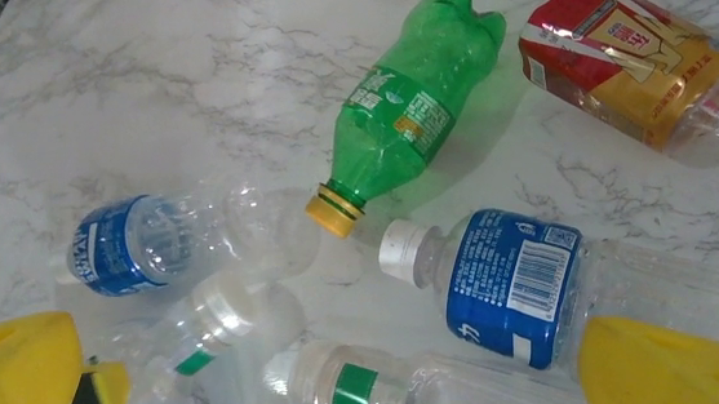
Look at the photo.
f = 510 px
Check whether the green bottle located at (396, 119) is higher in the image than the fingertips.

Yes.

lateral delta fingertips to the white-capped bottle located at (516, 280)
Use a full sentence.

The lateral move that lines the hand up with the white-capped bottle located at (516, 280) is 7.6 cm to the right.

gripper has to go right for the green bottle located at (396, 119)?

Yes.

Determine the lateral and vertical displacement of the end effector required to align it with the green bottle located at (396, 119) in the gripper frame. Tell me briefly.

It's 3.6 cm to the right and 3.1 cm down.

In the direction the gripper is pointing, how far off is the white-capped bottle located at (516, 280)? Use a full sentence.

Only counting the approach direction, the white-capped bottle located at (516, 280) is forward of the fingertip plane by 9.7 cm.

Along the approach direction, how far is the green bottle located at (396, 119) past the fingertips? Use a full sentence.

The remaining forward travel before the fingers are even with the green bottle located at (396, 119) is 18.9 cm.

